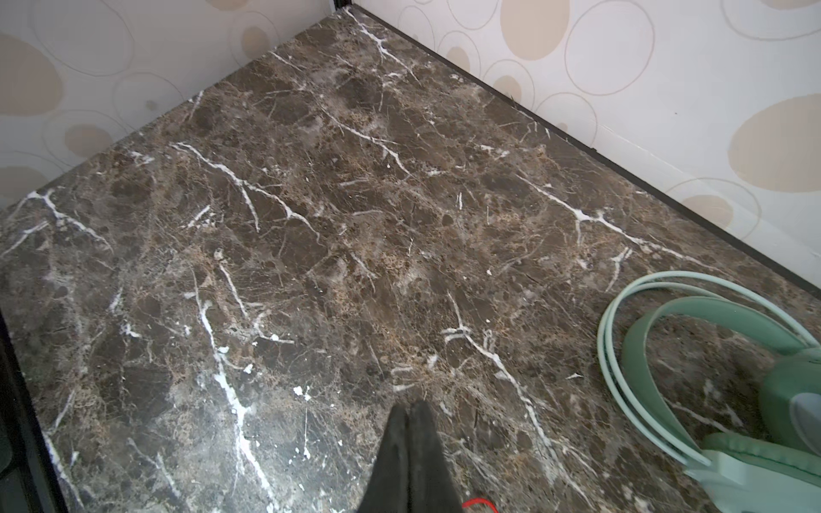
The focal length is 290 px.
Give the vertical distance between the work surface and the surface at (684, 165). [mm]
~22 mm
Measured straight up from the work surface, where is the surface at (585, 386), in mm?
~0 mm
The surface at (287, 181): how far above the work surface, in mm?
~0 mm
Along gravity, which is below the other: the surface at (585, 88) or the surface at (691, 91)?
the surface at (585, 88)
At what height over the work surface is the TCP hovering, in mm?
~229 mm
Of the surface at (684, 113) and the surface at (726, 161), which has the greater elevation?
the surface at (684, 113)
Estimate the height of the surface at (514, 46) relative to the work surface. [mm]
~51 mm
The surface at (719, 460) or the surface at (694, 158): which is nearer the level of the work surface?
the surface at (694, 158)
